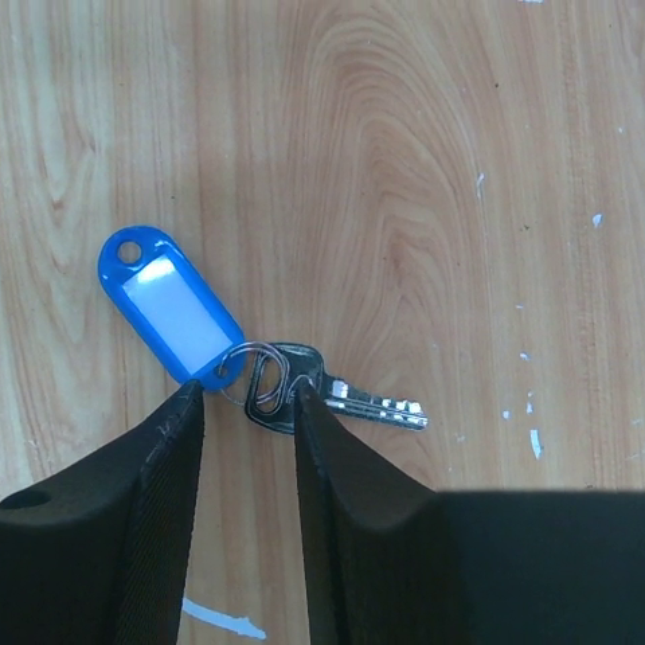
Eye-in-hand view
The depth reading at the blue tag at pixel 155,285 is fifteen centimetres.
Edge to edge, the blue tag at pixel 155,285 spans two centimetres.
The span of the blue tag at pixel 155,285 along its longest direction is five centimetres.
